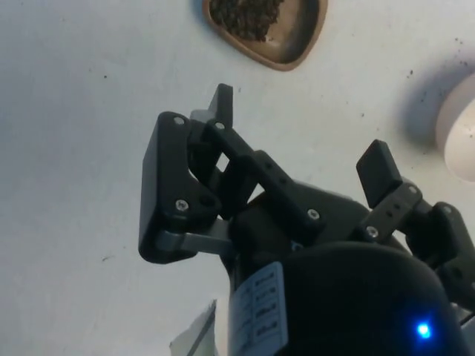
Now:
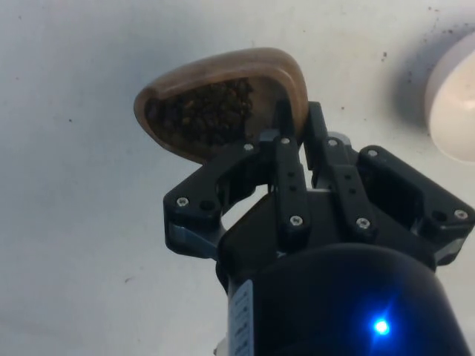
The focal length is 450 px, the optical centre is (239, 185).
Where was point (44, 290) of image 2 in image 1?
[6, 263]
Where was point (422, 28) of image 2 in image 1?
[446, 55]
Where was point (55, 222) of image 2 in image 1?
[45, 188]
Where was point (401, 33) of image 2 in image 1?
[429, 56]
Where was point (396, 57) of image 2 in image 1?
[419, 76]
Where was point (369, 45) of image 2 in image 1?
[401, 61]
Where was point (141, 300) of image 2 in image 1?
[111, 283]
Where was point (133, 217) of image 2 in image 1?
[133, 193]
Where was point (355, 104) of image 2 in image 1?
[373, 112]
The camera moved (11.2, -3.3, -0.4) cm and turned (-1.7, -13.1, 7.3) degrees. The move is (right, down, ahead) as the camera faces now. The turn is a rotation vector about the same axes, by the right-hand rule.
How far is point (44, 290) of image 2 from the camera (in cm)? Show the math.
In image 1: (6, 263)
Lens distortion: small
Corrected for the turn = (6, 263) rotated by (1.7, 13.1, -7.3) degrees = (135, 264)
Parallax in x = 135 - 44 = 91 px
Pixels from centre = 135 - 239 = -104 px
Depth = (focal length * move right - pixels from centre * move ahead) / parallax = (450 * 11.2 - (-104) * (-0.4)) / 91 = (5040 - 41.6) / 91 = 4998.4 / 91 = 54.9 cm
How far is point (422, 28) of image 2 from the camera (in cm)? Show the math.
In image 1: (446, 55)
Lens distortion: small
Corrected for the turn = (446, 55) rotated by (1.7, 13.1, -7.3) degrees = (568, -16)
Parallax in x = 568 - 422 = 146 px
Pixels from centre = 568 - 239 = 329 px
Depth = (focal length * move right - pixels from centre * move ahead) / parallax = (450 * 11.2 - 329 * (-0.4)) / 146 = (5040 - (-131.6)) / 146 = 5171.6 / 146 = 35.4 cm
